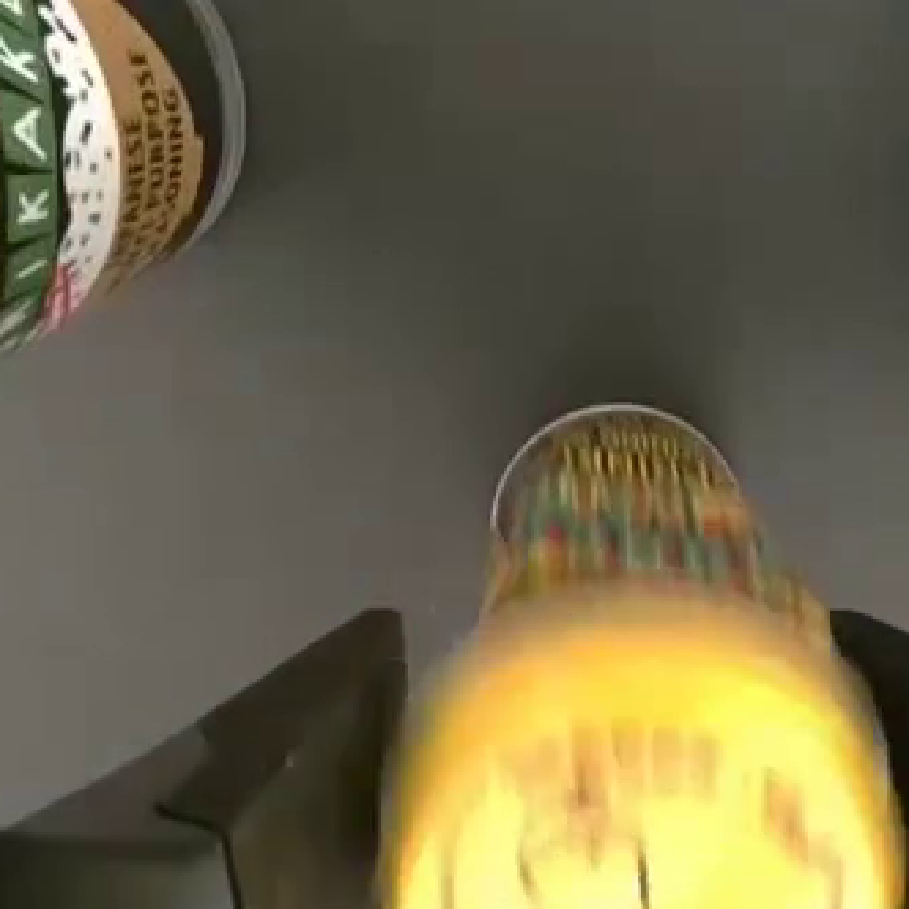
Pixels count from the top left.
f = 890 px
Operator: Q: how far are the fingertips from the yellow lid at <642, 836>?
Robot: 1.5 in
